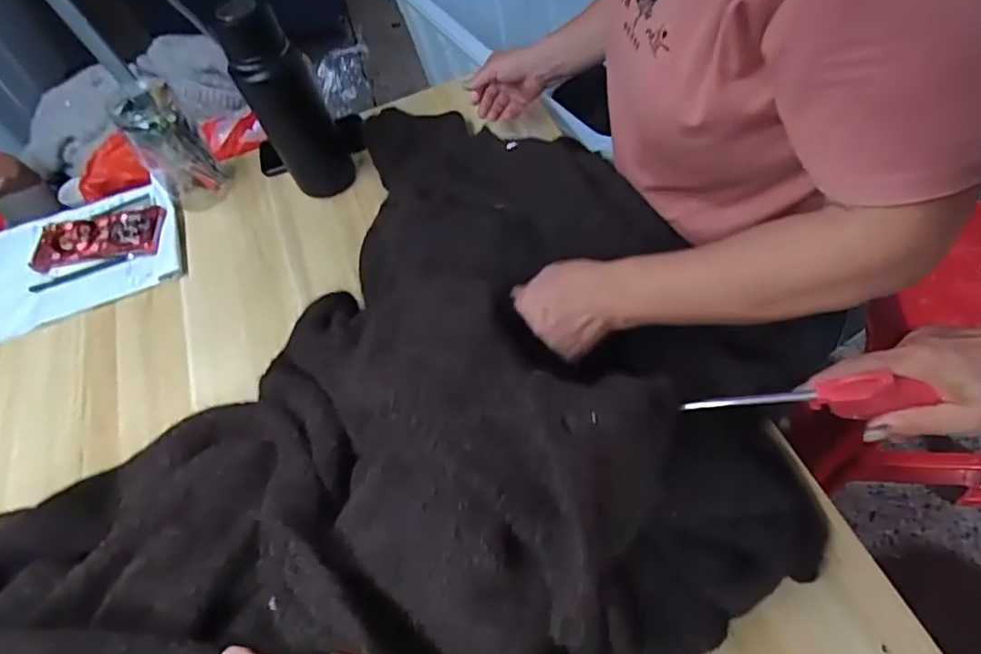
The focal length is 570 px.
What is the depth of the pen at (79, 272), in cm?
75.1
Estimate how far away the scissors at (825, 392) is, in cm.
38.8
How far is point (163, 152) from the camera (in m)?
0.735
